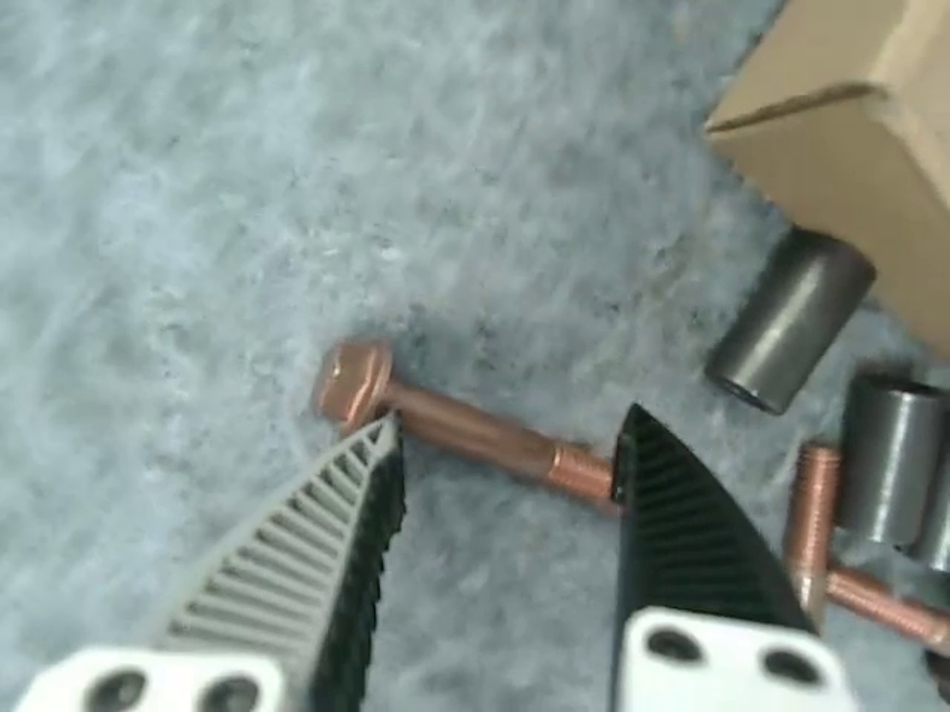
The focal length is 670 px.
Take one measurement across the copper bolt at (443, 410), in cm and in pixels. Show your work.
Physical span ≈ 6.2 cm
Endpoints: (320, 374), (601, 458)
Span in the image = √((601 − 320)² + (458 − 374)²) = 293 px
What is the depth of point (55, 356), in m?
0.124
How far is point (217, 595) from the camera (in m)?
0.086
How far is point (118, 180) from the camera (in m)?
0.121
